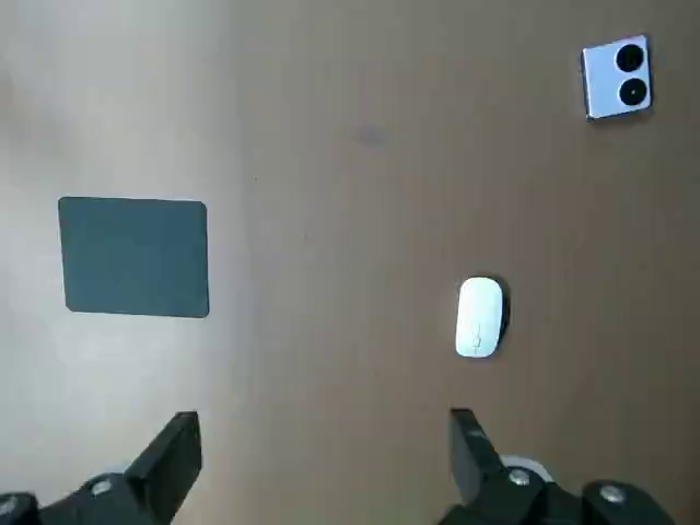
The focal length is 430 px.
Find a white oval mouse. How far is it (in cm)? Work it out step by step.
Position in the image: (479, 316)
Opposite edges: (477, 357), (483, 277)
Size in pixels = sqrt((483 - 477)^2 + (357 - 277)^2) = 80 px
Actual size: about 11.2 cm
Distance = focal length * actual size / size in pixels = 430 * 11.2 / 80 = 60.2 cm
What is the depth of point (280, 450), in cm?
63.1
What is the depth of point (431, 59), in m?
0.535
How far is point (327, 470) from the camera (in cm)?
63.3
